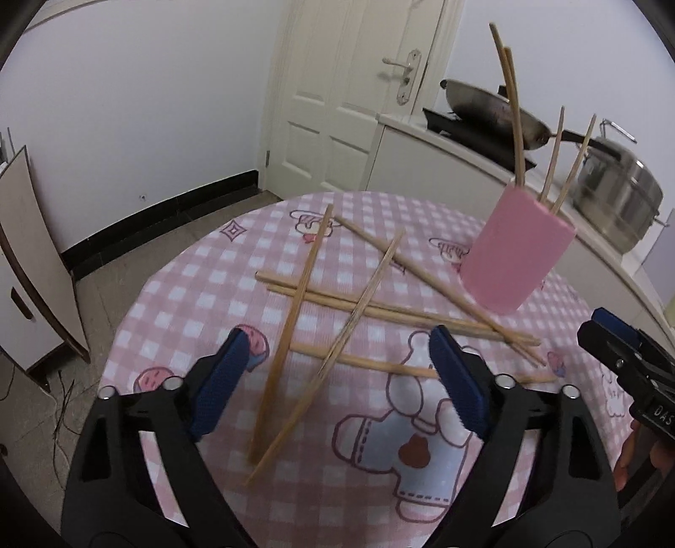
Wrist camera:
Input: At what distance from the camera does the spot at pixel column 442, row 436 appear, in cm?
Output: 12.3 centimetres or so.
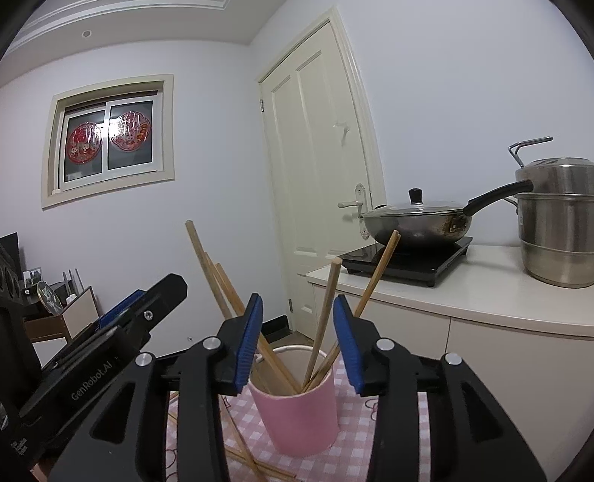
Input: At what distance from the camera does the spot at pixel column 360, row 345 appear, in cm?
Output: 7.7 centimetres or so.
